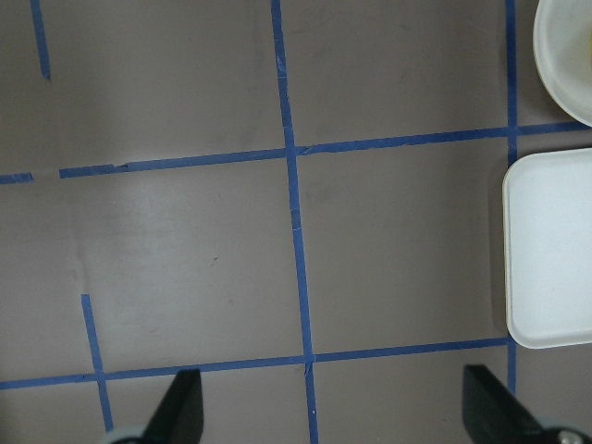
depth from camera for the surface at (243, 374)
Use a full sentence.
From the viewpoint of this photo, the surface at (243, 374) is 20.1 inches away.

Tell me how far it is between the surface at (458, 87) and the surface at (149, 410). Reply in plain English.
Straight-line distance, the surface at (458, 87) to the surface at (149, 410): 20.1 inches.

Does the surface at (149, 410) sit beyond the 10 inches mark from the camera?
Yes

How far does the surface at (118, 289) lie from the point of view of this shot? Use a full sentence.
The camera's distance to the surface at (118, 289) comes out to 19.3 inches.

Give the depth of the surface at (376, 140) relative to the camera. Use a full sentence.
The camera sees the surface at (376, 140) at a depth of 18.2 inches.

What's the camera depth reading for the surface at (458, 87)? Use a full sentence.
The z-distance from the camera to the surface at (458, 87) is 17.8 inches.

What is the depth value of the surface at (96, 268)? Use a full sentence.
The depth of the surface at (96, 268) is 19.1 inches.

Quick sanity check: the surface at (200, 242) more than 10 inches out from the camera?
Yes

